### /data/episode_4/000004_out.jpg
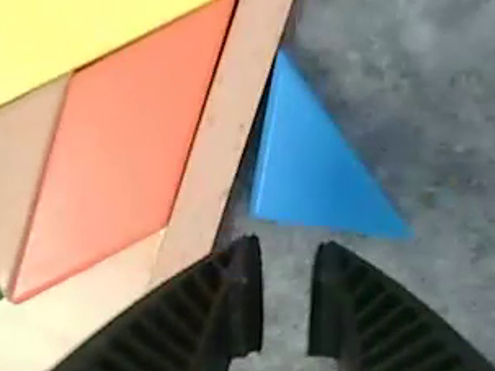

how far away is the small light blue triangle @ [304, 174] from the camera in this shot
About 148 millimeters from the camera.
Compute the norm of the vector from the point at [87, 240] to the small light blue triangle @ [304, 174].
My estimate is 45 millimeters.
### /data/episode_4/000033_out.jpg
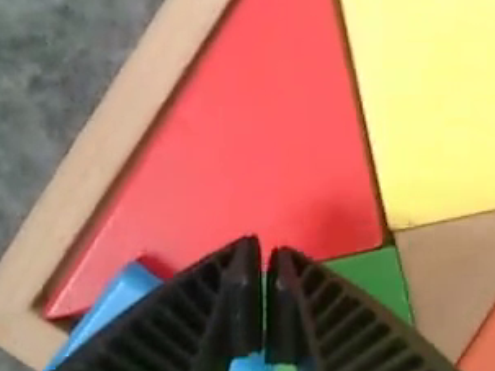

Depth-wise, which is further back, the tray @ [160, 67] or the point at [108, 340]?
Probably the tray @ [160, 67].
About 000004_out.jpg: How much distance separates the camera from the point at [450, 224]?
Its depth is about 158 millimeters.
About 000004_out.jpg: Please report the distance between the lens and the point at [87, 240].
The point at [87, 240] sits about 151 millimeters away.
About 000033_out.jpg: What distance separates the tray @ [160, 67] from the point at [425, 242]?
Just about 62 millimeters.
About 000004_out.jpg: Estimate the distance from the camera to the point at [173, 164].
Maybe 147 millimeters.
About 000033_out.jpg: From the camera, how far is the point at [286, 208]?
145 millimeters, roughly.
